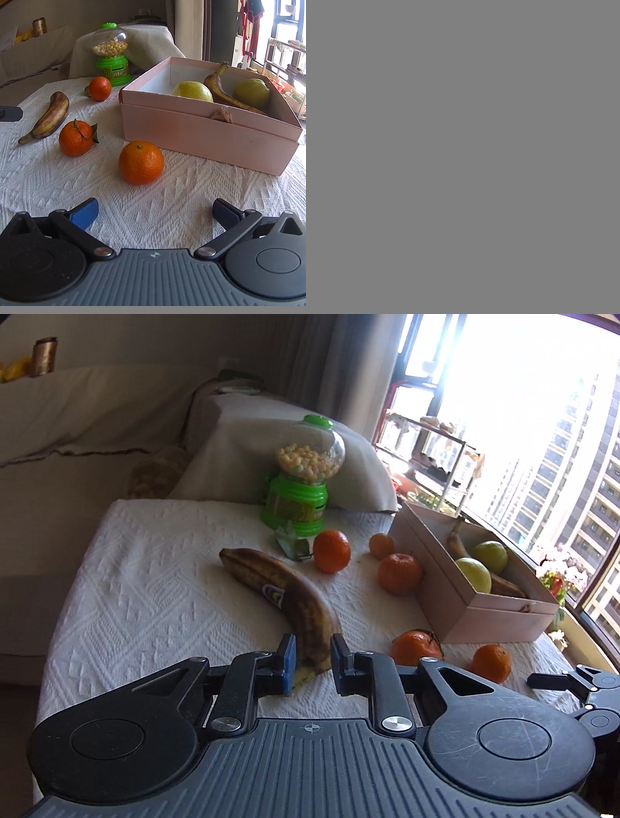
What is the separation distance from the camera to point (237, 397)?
47.5 cm

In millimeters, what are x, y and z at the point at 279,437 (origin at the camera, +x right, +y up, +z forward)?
(-37, 159, 323)

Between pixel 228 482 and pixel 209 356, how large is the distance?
2.886 feet

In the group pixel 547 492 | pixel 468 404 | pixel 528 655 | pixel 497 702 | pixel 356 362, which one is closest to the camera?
pixel 497 702

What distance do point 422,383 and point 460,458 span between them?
1.15 metres

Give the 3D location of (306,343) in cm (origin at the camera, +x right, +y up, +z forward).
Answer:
(-0.8, 60.4, 60.4)

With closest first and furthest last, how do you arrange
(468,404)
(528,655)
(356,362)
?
(528,655)
(356,362)
(468,404)

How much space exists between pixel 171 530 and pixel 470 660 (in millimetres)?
351

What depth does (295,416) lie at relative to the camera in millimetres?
395

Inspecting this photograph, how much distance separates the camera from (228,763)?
1.90 inches

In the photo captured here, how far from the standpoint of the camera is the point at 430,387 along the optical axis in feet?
7.04

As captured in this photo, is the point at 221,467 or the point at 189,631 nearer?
the point at 189,631

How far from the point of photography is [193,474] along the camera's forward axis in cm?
34.7

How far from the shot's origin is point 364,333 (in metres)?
0.43

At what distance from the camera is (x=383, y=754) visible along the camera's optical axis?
0.05 m

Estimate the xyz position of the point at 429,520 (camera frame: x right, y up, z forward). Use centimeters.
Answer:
(17.6, 7.4, 40.1)

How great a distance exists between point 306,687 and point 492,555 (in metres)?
0.35

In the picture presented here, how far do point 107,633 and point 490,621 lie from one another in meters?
0.35

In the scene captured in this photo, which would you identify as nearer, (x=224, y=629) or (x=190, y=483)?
(x=224, y=629)

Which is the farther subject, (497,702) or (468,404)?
(468,404)

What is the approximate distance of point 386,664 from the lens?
0.09 m

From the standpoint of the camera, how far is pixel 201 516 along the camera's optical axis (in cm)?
34.0

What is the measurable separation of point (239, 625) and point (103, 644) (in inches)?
4.37
